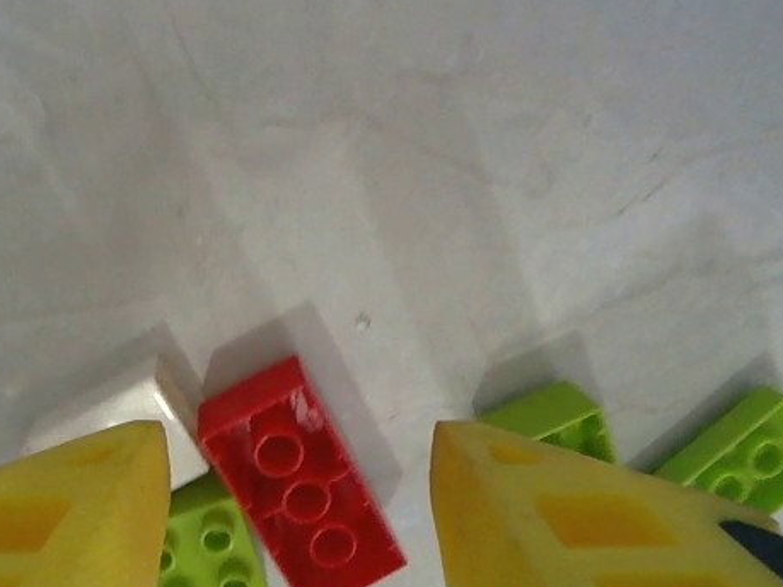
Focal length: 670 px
In terms of the image's left and right, which way does the white brick located at <108, 406> go to reach the loose red brick located at <304, 483>? Answer: Right
Say left or right: where is the gripper relative to the lime green brick located at <205, 560> in the picture? Answer: Right
